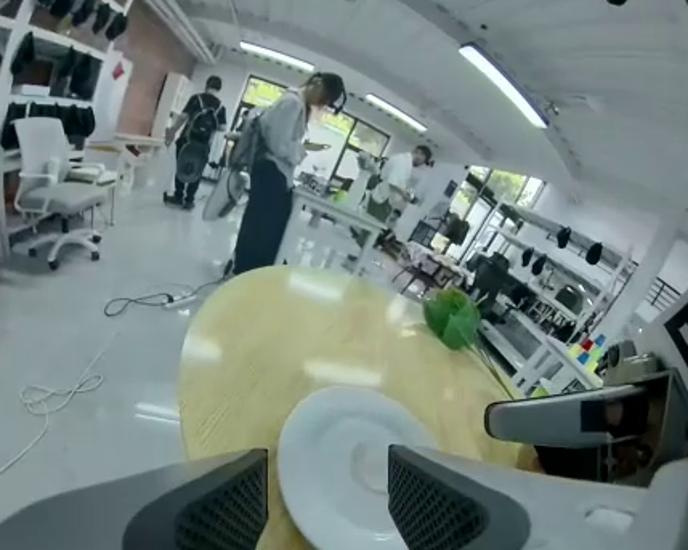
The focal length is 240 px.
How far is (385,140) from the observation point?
15.928 feet

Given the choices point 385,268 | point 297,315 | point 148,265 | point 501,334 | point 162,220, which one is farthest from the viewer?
point 385,268

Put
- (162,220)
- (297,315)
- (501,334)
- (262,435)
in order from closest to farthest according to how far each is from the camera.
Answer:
1. (262,435)
2. (297,315)
3. (162,220)
4. (501,334)

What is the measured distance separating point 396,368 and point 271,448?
0.665ft

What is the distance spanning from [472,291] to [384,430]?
2.98 metres

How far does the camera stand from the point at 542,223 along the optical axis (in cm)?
283.2

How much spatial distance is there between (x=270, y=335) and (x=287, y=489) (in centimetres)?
16.1

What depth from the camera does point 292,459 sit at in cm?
12.8

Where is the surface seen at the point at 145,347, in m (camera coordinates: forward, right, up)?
(0.874, -0.916, -0.293)

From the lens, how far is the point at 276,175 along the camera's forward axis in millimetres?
1384

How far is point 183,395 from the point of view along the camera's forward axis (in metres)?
0.14

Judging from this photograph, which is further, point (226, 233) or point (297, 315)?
point (226, 233)

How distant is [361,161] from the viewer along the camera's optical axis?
1338mm

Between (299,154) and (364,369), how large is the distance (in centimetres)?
142.4

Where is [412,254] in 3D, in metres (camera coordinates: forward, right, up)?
(3.077, 0.873, 0.279)

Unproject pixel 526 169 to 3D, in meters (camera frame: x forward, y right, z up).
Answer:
(3.601, 3.080, 1.927)

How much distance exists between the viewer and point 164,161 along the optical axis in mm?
3230

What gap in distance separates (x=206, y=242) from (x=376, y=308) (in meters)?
2.18

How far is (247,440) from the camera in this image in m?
0.13

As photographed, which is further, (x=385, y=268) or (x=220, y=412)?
(x=385, y=268)

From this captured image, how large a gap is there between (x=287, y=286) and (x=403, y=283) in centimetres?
339.8

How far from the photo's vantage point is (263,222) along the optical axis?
1470mm
